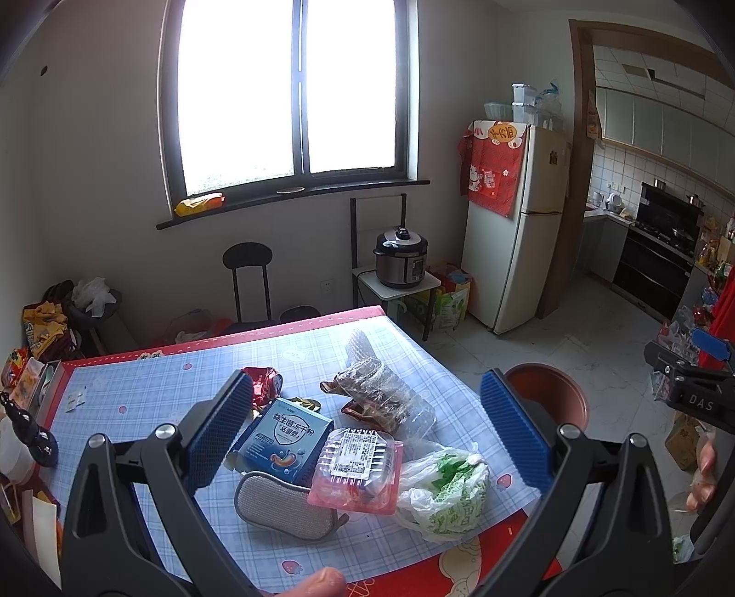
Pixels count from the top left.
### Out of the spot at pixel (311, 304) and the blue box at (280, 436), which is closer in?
The blue box at (280, 436).

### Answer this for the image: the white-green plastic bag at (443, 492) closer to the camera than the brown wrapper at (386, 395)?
Yep.

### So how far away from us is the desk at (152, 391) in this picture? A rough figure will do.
52 centimeters.

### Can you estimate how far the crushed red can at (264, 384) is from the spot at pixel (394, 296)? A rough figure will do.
101 centimeters.

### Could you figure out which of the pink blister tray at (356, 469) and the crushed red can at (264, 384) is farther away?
The crushed red can.

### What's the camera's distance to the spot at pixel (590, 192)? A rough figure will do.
256 centimeters.

